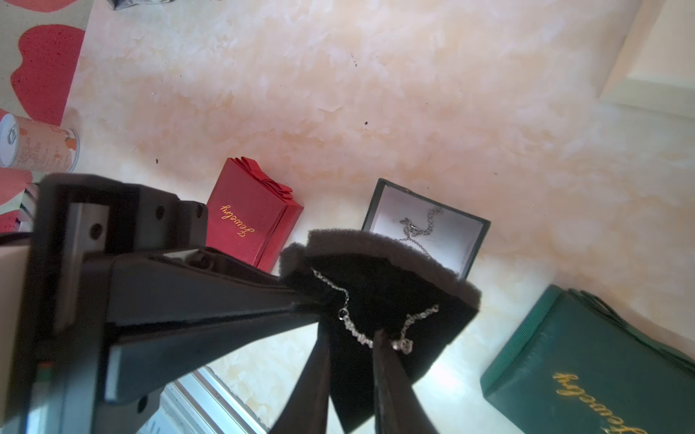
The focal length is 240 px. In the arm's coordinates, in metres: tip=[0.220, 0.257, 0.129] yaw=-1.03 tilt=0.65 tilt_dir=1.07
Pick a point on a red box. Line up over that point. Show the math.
Red box: at (254, 211)
Spot straight below the gripper: (350, 348)
Offset right in the picture ≈ -0.123 m
Offset up in the picture ≈ 0.059 m
Picture right, in the arm's axes = (cos(yaw), sin(yaw)) = (cos(-1.03), sin(-1.03)) = (0.515, -0.857)
Picture up, in the arm's axes = (-sin(yaw), cos(yaw)) = (0.857, 0.515)
Move = offset right × picture right + offset up × picture up = -0.123 × (0.515, -0.857) + 0.059 × (0.857, 0.515) = (-0.013, 0.136) m
Target = tip + move = (0.220, 0.257) + (-0.013, 0.136) = (0.207, 0.393) m
Distance to move = √((-0.013)² + 0.136²) = 0.137 m
Lined up before the move (within 0.02 m)? 0.137 ≥ 0.02, so no
